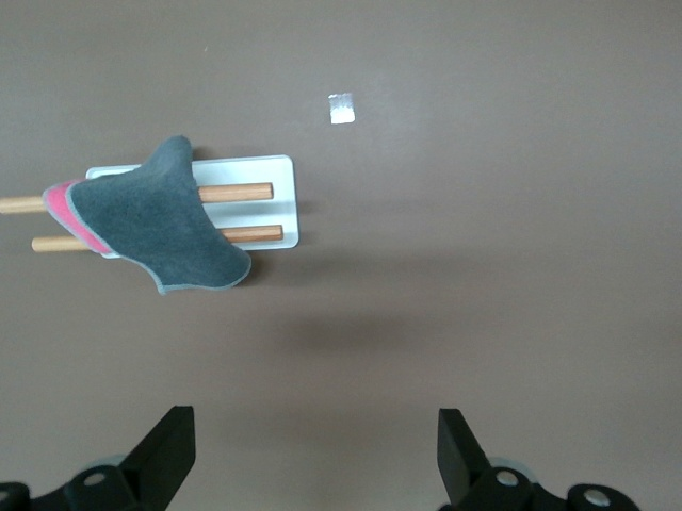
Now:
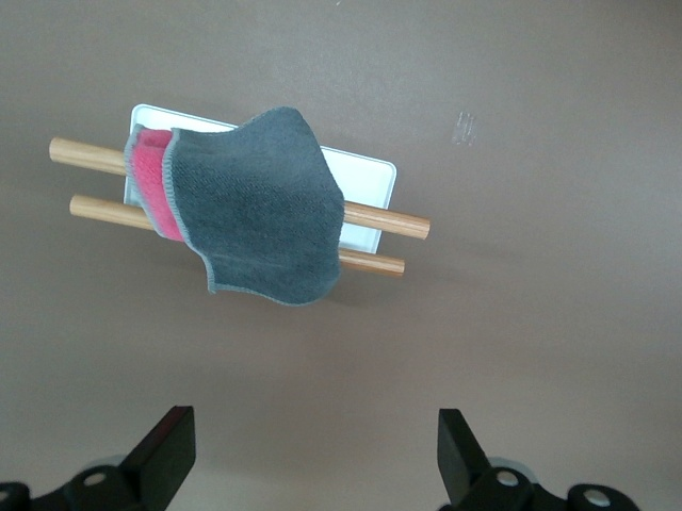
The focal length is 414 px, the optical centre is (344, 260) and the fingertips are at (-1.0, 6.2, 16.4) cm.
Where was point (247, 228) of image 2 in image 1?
[139, 226]
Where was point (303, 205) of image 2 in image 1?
[164, 196]
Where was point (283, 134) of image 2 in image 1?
[165, 154]
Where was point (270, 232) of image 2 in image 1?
[155, 225]
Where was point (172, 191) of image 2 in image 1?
[76, 212]
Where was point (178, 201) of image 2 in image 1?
[83, 219]
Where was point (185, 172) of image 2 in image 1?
[79, 196]
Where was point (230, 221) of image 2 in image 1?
[126, 225]
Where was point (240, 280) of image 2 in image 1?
[178, 278]
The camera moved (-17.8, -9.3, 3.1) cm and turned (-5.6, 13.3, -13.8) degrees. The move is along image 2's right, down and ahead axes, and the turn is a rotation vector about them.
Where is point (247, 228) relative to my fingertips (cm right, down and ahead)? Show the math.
In image 1: (139, 226)
Lens distortion: small
With the camera's turn undone = (139, 226) rotated by (5.6, -13.3, 13.8) degrees = (19, 106)
Parallax in x = 19 - 247 = -228 px
Pixels from centre = 19 - 344 = -325 px
Depth = (focal length * move right - pixels from centre * move ahead) / parallax = (414 * (-17.8) - (-325) * 3.1) / (-228) = (-7369.2 - (-1007.5)) / (-228) = -6361.7 / (-228) = 27.9 cm
Right of the camera = (x - centre x) * depth / focal length = (247 - 344) * 27.9 / 414 = -6.5 cm
Down from the camera = (y - centre y) * depth / focal length = (228 - 260) * 27.9 / 414 = -2.2 cm
From the fingertips = (right, down, depth) - fingertips = (-6.5, -2.2, 27.9) - (-1.0, 6.2, 16.4) = (-5.5, -8.4, 11.5) cm
Would closing now pinch that exact spot? no
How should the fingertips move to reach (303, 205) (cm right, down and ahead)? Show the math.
In image 1: (164, 196)
Lens distortion: small
With the camera's turn undone = (164, 196) rotated by (5.6, -13.3, 13.8) degrees = (59, 80)
Parallax in x = 59 - 303 = -244 px
Pixels from centre = 59 - 344 = -285 px
Depth = (focal length * move right - pixels from centre * move ahead) / parallax = (414 * (-17.8) - (-285) * 3.1) / (-244) = (-7369.2 - (-883.5)) / (-244) = -6485.7 / (-244) = 26.6 cm
Right of the camera = (x - centre x) * depth / focal length = (303 - 344) * 26.6 / 414 = -2.6 cm
Down from the camera = (y - centre y) * depth / focal length = (205 - 260) * 26.6 / 414 = -3.5 cm
From the fingertips = (right, down, depth) - fingertips = (-2.6, -3.5, 26.6) - (-1.0, 6.2, 16.4) = (-1.6, -9.7, 10.2) cm
Would closing now pinch that exact spot? no
